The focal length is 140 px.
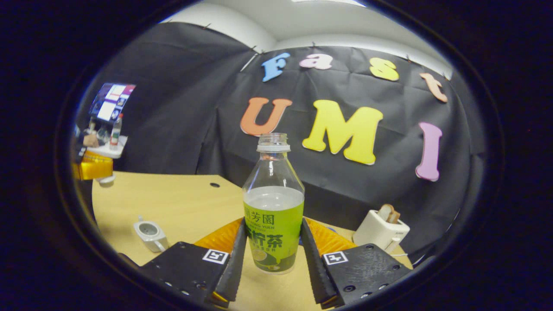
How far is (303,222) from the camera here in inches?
4.90

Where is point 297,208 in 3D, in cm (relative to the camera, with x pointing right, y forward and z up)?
(1.6, 11.0, -4.8)

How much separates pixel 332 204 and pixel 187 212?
22.72 inches

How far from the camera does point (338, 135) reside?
0.61m

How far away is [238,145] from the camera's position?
884mm

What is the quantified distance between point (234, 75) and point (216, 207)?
1.35 metres

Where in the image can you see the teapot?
(149, 235)

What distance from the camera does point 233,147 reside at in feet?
2.94

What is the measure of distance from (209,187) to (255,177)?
645mm

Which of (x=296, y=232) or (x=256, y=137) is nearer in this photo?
(x=296, y=232)

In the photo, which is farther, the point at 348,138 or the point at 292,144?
the point at 292,144

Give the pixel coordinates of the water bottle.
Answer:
(273, 207)

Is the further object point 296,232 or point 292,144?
point 292,144

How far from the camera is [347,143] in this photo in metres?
0.58

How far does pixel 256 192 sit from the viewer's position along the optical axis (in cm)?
11.0

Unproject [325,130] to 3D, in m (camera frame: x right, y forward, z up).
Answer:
(0.237, 0.648, 0.162)

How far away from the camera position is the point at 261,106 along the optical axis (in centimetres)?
89.5

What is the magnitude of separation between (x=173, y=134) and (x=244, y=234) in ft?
3.55

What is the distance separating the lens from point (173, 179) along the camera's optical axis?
1.872 feet
